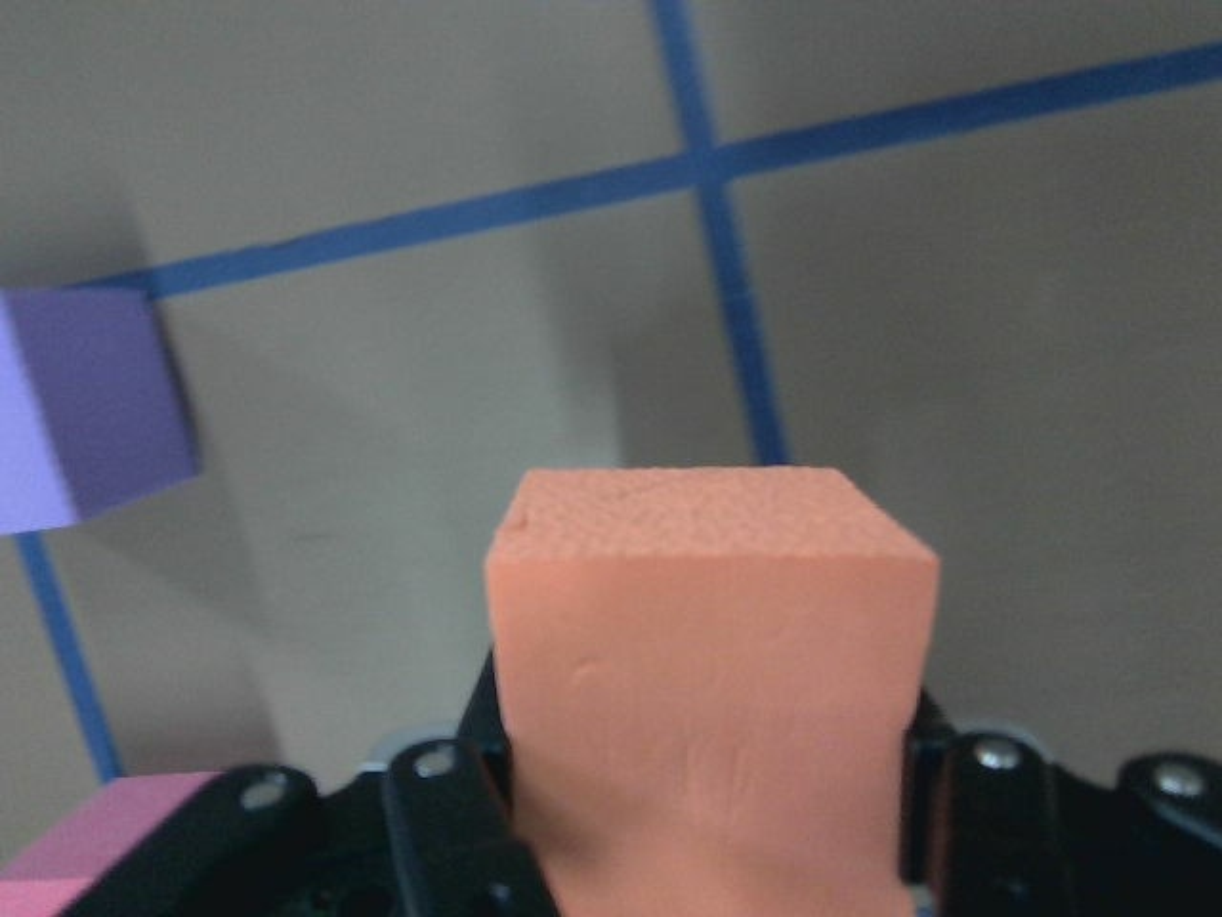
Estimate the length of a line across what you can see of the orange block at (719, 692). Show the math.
True size ≈ 5.6 cm
Opposite edges: (501, 692), (917, 692)
Apparent size = 917 − 501 = 416 px
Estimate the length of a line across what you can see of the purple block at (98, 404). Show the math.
True size ≈ 6.4 cm
Opposite edges: (98, 291), (98, 512)
Apparent size = 512 − 291 = 221 px
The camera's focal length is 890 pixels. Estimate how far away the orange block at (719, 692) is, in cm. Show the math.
Distance from the camera = focal length × true size ÷ apparent size = 890 × 5.6 ÷ 416 = 12.0 cm
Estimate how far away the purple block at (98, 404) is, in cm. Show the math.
Distance from the camera = focal length × true size ÷ apparent size = 890 × 6.4 ÷ 221 = 25.8 cm
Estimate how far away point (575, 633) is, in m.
0.120
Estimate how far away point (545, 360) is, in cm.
26.1
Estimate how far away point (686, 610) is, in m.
0.119
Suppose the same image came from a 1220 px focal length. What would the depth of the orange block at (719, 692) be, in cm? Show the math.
Distance from the camera = focal length × true size ÷ apparent size = 1220 × 5.6 ÷ 416 = 16.4 cm
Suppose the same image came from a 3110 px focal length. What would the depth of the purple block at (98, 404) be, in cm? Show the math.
Distance from the camera = focal length × true size ÷ apparent size = 3110 × 6.4 ÷ 221 = 90.1 cm
